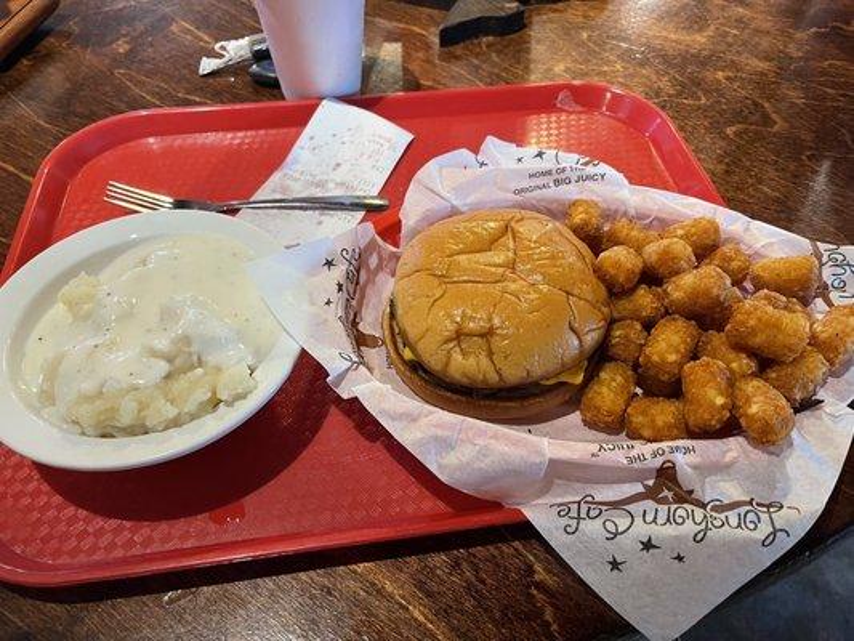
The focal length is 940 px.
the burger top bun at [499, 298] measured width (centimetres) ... 11.5
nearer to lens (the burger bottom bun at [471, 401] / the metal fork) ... burger bottom bun
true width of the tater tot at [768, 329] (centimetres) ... 3.1
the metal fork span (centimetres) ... 19.3
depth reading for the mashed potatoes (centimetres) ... 49.7
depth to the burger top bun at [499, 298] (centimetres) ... 49.7
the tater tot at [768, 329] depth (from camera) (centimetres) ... 48.3
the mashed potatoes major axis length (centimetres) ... 13.2
